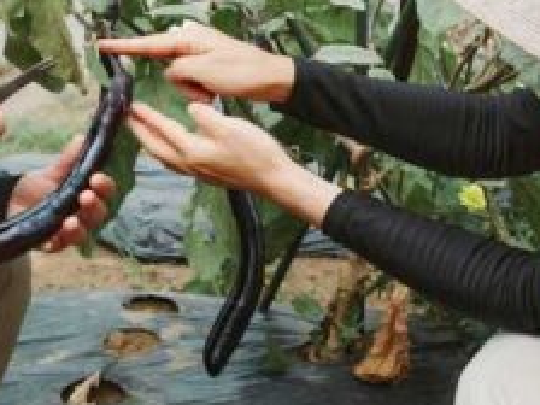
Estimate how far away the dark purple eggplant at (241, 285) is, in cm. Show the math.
Opposite edges: (245, 191), (216, 377)
Actual size ≈ 26.7 cm
Apparent size = sqrt((245 - 216)^2 + (377 - 191)^2) = 188 px
Focal length ≈ 1250 px
Distance from the camera = focal length * actual size / apparent size = 1250 * 26.7 / 188 = 177.5 cm
